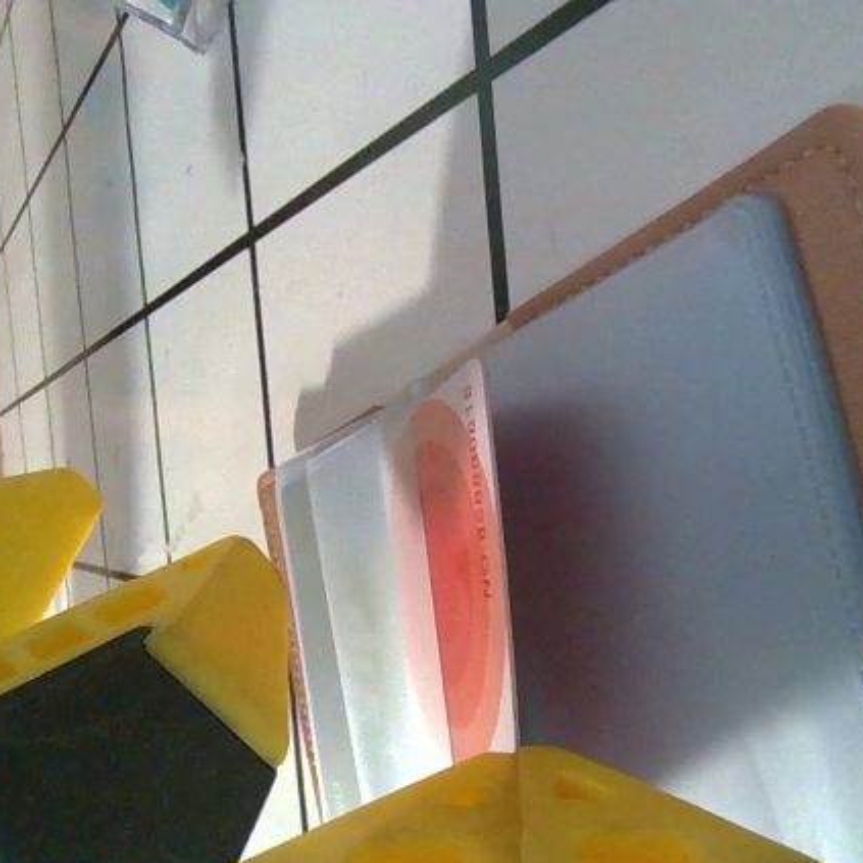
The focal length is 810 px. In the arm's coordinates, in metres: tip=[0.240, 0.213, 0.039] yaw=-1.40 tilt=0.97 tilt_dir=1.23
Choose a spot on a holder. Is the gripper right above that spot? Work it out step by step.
Holder: pixel (745, 572)
Going straight down, the gripper lands at: (662, 744)
Offset right in the image ≈ 0.014 m
Offset up in the image ≈ 0.025 m
Image right, in the arm's axes = (cos(yaw), sin(yaw)) = (cos(-1.40), sin(-1.40)) = (0.170, -0.985)
Image up, in the arm's axes = (-sin(yaw), cos(yaw)) = (0.985, 0.170)
Move = offset right * image right + offset up * image up = 0.014 * (0.170, -0.985) + 0.025 * (0.985, 0.170) = (0.027, -0.010) m
New position = tip + move = (0.240, 0.213) + (0.027, -0.010) = (0.267, 0.203) m
Distance to move = sqrt(0.027^2 + (-0.010)^2) = 0.029 m
Lined up (within 0.02 m)? 0.029 >= 0.02, so no
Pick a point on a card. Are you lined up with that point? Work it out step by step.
Card: pixel (460, 582)
Going straight down, the gripper lands at: (662, 744)
Offset right in the image ≈ -0.032 m
Offset up in the image ≈ 0.020 m
Image right, in the arm's axes = (cos(yaw), sin(yaw)) = (cos(-1.40), sin(-1.40)) = (0.170, -0.985)
Image up, in the arm's axes = (-sin(yaw), cos(yaw)) = (0.985, 0.170)
Move = offset right * image right + offset up * image up = -0.032 * (0.170, -0.985) + 0.020 * (0.985, 0.170) = (0.014, 0.035) m
New position = tip + move = (0.240, 0.213) + (0.014, 0.035) = (0.254, 0.248) m
Distance to move = sqrt(0.014^2 + 0.035^2) = 0.038 m
Lined up (within 0.02 m)? 0.038 >= 0.02, so no
